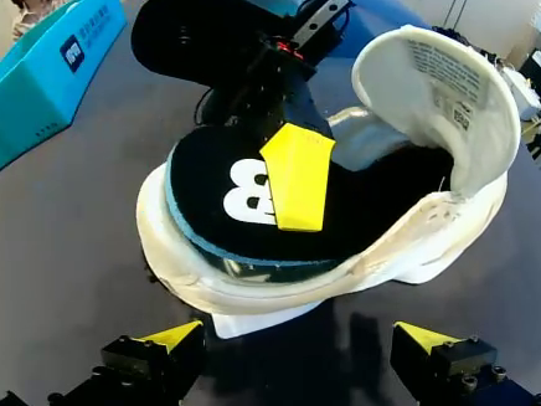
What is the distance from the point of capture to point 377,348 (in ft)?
0.518

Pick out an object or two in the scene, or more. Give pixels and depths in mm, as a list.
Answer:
- black insole (216, 196): 91 mm
- tongue (441, 85): 75 mm

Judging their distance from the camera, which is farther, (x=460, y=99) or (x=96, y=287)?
(x=96, y=287)

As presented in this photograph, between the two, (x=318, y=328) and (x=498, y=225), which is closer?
(x=318, y=328)

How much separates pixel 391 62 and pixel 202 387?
22.4cm

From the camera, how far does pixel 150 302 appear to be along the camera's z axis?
0.603 feet

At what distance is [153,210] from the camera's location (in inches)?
3.46

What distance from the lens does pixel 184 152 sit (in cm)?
9.4

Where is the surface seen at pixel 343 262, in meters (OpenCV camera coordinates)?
(0.030, 0.025, 0.105)

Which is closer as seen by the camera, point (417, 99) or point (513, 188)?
point (417, 99)

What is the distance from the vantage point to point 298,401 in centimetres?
14.6

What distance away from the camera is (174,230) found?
3.49 inches

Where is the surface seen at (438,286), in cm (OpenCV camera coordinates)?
(13.6, 6.6, 17.3)

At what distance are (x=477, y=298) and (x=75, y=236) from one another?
0.387m

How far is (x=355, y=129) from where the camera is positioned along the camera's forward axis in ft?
0.466

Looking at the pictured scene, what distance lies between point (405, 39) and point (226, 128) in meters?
0.079

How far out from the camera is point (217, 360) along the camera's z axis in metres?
0.163

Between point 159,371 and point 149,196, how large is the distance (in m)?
0.059
